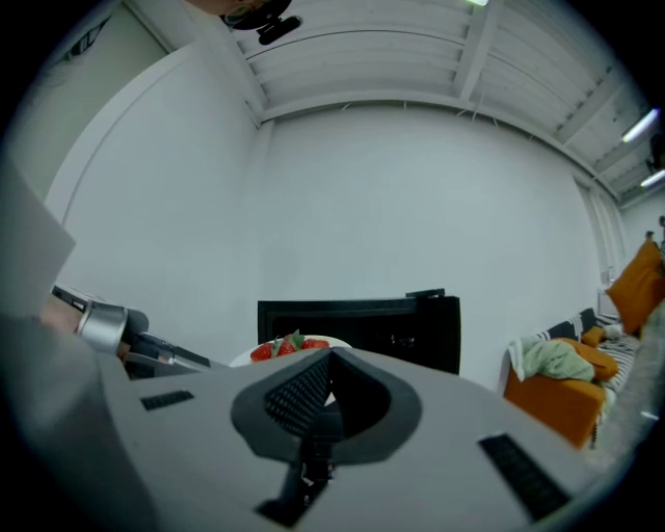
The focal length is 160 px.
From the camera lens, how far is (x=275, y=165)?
1062mm

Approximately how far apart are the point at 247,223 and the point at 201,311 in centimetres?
63.8

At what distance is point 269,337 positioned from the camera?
0.292 meters

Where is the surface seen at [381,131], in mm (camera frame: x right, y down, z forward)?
(384, -1108, 1008)

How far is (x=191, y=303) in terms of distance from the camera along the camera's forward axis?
2.144 ft

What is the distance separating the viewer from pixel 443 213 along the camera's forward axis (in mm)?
848

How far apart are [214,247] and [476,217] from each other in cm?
169.7

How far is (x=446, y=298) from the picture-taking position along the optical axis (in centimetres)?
25.0

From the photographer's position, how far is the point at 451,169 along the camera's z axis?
2.900ft

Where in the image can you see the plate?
[243,360]

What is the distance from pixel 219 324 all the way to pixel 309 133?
63.08 inches

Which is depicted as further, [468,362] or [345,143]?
[345,143]

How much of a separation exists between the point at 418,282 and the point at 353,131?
125.3 centimetres

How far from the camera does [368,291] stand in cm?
84.5

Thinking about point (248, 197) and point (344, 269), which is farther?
point (248, 197)

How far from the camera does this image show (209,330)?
0.733 meters

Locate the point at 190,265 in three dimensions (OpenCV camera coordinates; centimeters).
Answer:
(-76.8, -1.3, 66.6)
